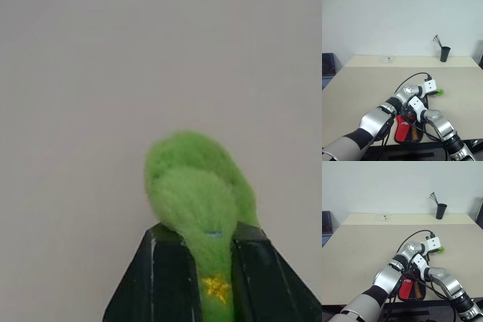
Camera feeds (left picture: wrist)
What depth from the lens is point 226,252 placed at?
79 millimetres

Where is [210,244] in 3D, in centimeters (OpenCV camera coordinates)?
(0.9, 1.5, 7.9)

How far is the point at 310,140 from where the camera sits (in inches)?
8.53

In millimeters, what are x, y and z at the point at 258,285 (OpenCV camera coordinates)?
(15, 19, 69)

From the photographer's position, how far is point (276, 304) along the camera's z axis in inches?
2.61

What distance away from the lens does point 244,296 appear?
0.068 m

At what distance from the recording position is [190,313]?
6.3 centimetres

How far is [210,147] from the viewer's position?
10.9 centimetres

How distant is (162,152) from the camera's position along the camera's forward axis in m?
0.108

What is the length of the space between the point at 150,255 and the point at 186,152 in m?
0.036

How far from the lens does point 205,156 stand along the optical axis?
0.105m

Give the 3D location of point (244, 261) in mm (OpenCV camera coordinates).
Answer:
(14, 17, 74)

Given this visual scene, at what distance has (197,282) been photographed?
7.0 cm
